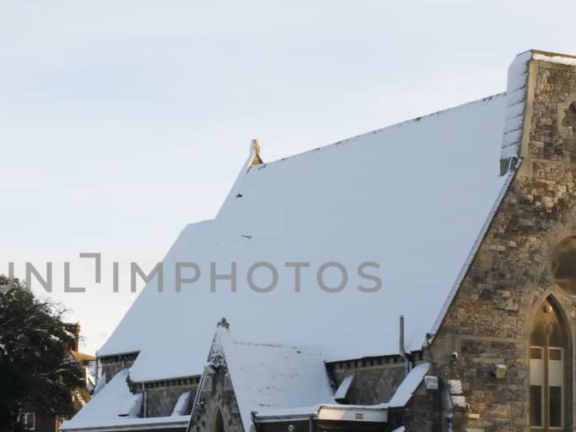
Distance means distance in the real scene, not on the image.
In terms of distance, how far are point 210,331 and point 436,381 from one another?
10368 mm

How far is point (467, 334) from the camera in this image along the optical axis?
3680 cm

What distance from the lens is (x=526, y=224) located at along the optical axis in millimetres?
38203

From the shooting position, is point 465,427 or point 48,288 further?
point 48,288

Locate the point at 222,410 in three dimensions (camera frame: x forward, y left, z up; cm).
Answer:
(3771, 186, -548)

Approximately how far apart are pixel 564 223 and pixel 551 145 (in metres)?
2.24

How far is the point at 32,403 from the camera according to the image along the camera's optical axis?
64.2 meters

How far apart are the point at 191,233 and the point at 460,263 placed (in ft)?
55.2

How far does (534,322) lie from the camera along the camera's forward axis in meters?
38.5

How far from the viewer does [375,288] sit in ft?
130

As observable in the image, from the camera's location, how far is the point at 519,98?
127 feet

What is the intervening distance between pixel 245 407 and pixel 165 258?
1579cm

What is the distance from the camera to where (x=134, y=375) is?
4594cm

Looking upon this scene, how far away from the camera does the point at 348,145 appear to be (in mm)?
46296

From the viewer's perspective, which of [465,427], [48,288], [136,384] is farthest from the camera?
[48,288]

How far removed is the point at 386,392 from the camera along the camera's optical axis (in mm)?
37095

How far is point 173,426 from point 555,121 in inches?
604

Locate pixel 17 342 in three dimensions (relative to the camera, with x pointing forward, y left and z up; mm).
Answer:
(63779, 13023, -6092)

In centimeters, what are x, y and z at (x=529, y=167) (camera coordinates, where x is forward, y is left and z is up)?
(3840, -674, 135)

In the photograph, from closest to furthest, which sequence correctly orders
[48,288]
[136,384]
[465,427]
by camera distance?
1. [465,427]
2. [136,384]
3. [48,288]

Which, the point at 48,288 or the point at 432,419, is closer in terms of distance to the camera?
the point at 432,419

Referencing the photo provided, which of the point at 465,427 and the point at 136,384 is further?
the point at 136,384

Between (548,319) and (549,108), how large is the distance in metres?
6.00
